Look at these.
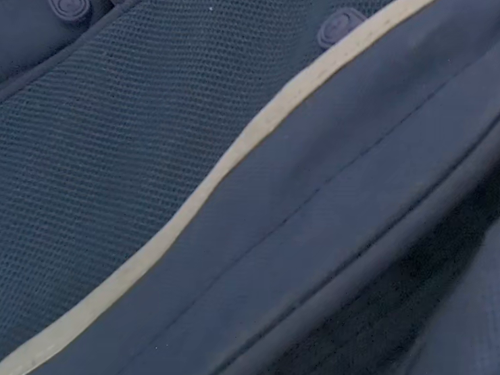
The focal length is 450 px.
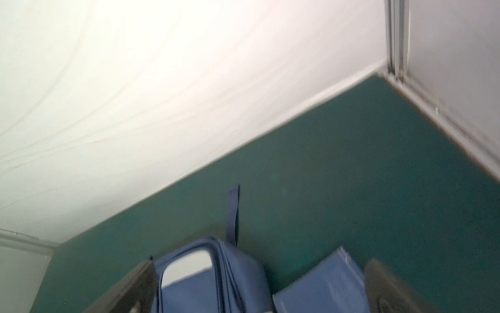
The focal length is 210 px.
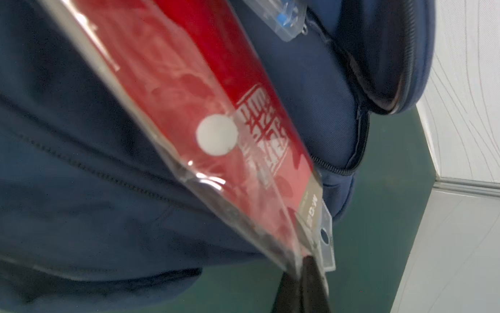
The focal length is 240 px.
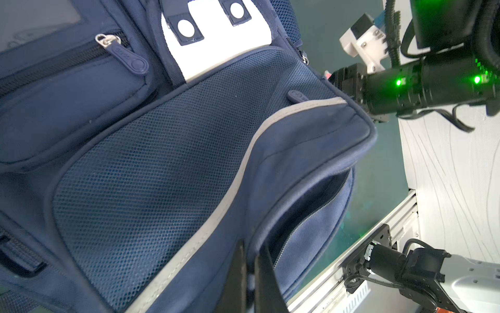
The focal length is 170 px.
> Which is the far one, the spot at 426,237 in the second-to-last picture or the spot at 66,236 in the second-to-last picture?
spot at 426,237 in the second-to-last picture
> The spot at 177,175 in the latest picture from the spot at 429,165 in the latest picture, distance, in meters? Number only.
0.737
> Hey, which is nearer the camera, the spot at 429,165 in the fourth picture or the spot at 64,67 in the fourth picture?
spot at 64,67 in the fourth picture
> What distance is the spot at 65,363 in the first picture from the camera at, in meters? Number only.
0.138
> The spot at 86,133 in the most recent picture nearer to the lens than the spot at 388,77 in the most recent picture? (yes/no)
yes
